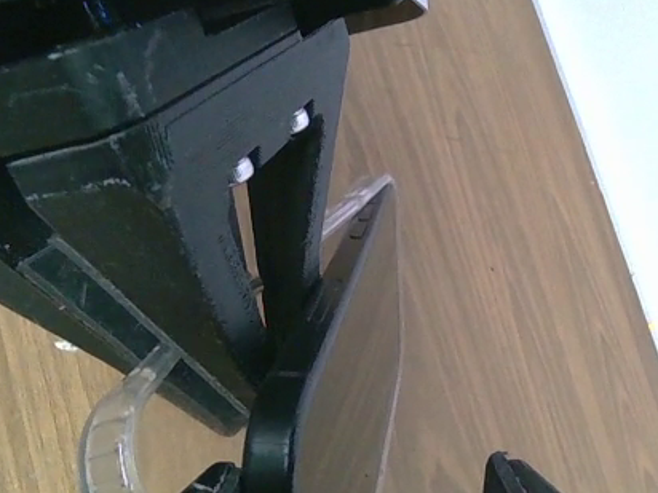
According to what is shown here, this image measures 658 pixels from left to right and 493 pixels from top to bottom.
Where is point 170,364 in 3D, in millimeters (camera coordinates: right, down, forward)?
(-26, 19, 103)

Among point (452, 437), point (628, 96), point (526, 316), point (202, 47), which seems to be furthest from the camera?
point (628, 96)

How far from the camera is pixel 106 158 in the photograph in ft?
0.23

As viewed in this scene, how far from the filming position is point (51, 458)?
0.23 metres

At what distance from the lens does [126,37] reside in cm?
6.6

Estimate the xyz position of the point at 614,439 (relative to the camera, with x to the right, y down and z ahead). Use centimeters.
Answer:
(18.3, 12.4, 38.3)

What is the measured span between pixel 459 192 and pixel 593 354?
0.464 feet

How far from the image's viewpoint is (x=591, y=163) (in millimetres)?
468

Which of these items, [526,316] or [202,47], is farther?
[526,316]

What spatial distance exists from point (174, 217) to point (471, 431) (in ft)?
0.95

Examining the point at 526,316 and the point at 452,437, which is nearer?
the point at 452,437

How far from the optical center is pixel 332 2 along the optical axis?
0.10 meters

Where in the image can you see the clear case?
(109, 455)

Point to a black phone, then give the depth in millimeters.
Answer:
(332, 423), 107 millimeters

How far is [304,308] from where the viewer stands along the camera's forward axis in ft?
0.39

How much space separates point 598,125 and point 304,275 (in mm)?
434

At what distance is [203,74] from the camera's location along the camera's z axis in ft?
0.26

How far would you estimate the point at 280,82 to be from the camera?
0.317 ft
